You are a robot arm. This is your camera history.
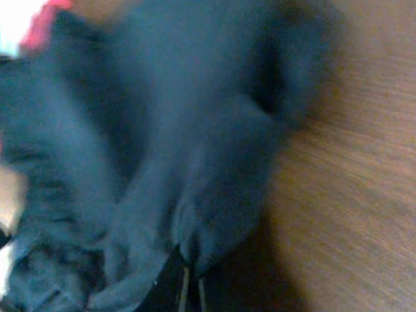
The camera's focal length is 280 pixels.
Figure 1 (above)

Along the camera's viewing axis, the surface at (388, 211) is 0.146 m out.
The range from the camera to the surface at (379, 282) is 0.145 m.
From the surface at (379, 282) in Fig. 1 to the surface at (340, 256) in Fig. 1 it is 0.020 m.
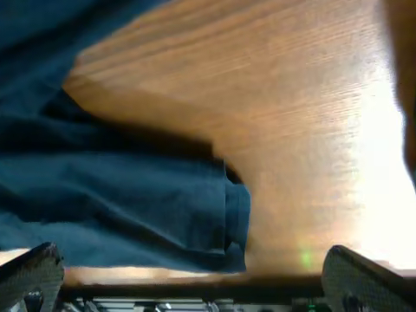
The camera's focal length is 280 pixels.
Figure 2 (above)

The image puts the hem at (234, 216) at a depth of 0.298 m.
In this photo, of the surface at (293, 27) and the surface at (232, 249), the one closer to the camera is the surface at (293, 27).
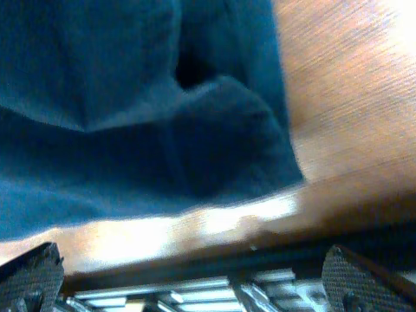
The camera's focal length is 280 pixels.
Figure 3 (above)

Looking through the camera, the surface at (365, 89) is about 0.106 m away.
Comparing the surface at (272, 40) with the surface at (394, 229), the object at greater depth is the surface at (394, 229).
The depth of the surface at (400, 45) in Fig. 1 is 0.149 m.
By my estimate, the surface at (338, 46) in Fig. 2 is 0.199 m from the camera.
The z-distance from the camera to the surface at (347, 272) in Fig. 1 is 0.153 m.
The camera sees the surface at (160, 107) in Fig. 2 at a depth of 0.253 m.
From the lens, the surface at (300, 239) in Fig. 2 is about 0.321 m away.
